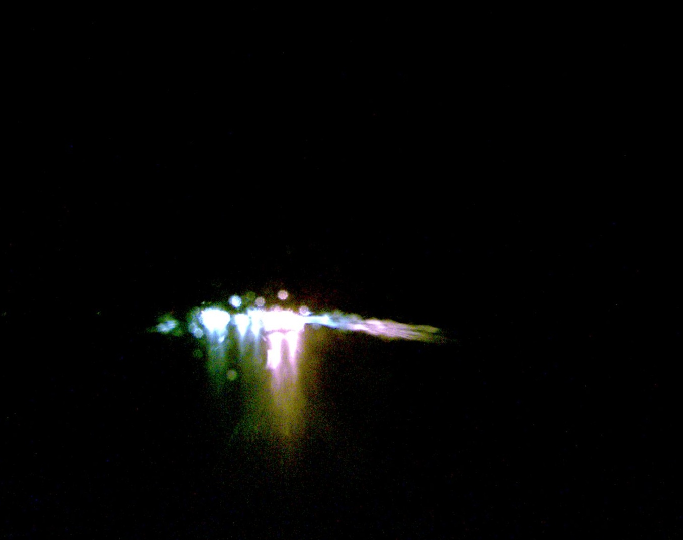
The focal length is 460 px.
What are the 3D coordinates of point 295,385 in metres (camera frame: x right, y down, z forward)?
(-1.00, 2.55, 9.93)

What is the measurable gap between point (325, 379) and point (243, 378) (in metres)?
2.11

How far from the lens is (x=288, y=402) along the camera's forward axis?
7999 mm

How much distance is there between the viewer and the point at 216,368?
43.0 ft

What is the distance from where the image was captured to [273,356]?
1623 centimetres

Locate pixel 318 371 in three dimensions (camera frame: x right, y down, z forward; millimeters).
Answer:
(-630, 2731, 12177)

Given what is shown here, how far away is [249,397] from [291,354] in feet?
26.2

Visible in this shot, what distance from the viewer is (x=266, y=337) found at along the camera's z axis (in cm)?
2604

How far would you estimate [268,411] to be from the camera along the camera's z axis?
7.41m

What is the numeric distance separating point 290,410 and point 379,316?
109 feet

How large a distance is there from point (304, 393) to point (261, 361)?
621 centimetres

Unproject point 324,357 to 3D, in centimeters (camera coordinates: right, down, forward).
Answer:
(-59, 307, 1602)

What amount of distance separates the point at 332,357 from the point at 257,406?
313 inches

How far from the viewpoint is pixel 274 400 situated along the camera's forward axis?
8.39 m

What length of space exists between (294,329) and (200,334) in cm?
699

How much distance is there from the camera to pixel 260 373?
1200cm

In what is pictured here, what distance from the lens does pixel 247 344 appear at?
862 inches

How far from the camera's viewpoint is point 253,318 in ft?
179
